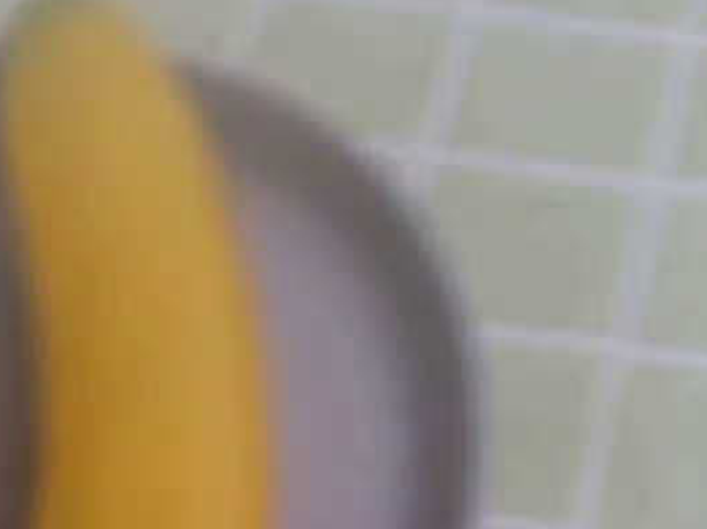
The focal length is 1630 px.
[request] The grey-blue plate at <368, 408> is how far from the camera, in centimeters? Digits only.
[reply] 31.9
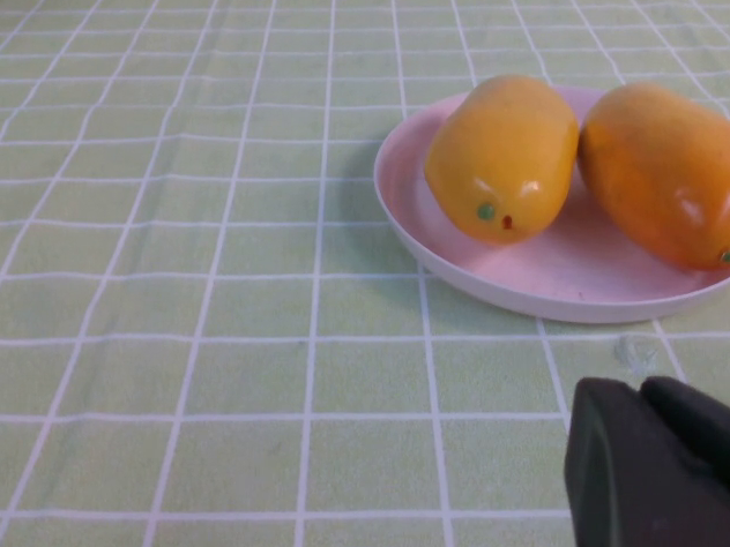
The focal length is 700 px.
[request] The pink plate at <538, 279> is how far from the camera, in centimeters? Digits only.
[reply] 31.8
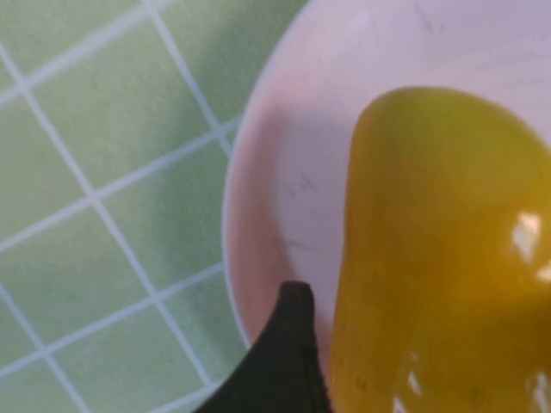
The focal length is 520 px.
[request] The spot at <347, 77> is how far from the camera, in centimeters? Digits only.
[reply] 16.1
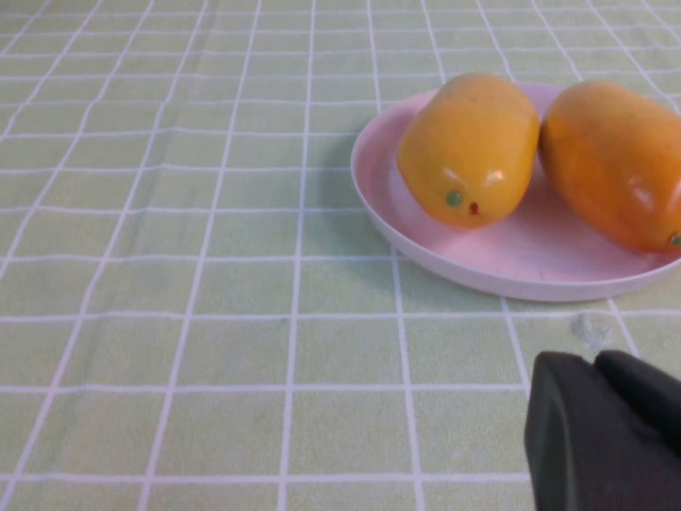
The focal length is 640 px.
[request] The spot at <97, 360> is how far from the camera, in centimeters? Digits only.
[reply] 27.8
